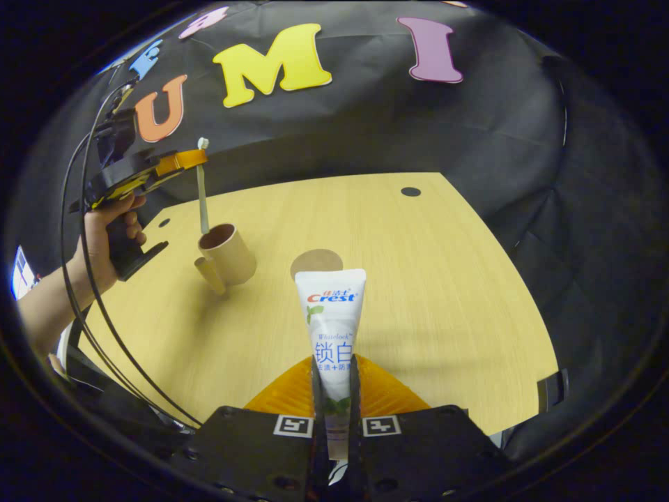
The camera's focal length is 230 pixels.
1. Estimate how far from the lens the spot at pixel (239,169) is. Give it in cm. Tell me briefly.
Somewhere near 72.0 cm.
2. Report the depth value at the spot at pixel (366,392). Give it in cm. Tell me briefly.
8.8 cm or so.
3. From where this photo was taken, how far away is the spot at pixel (497,187)? Give it in cm. Answer in a sentence.
The camera is 60.9 cm from the spot at pixel (497,187).
4. Tell me by how much the spot at pixel (497,266) is farther from the camera than the spot at pixel (442,362). Give it in cm. Tell me briefly.
Roughly 10.2 cm farther from the camera.
5. I'm trying to figure out if the spot at pixel (403,345) or the spot at pixel (342,95) is closer to the camera. Which? Tell me briefly.
The spot at pixel (403,345).
6. What distance is there between the spot at pixel (366,392) and the spot at pixel (442,362)? Give it in cm. Tell me briefly.
Approximately 20.0 cm.
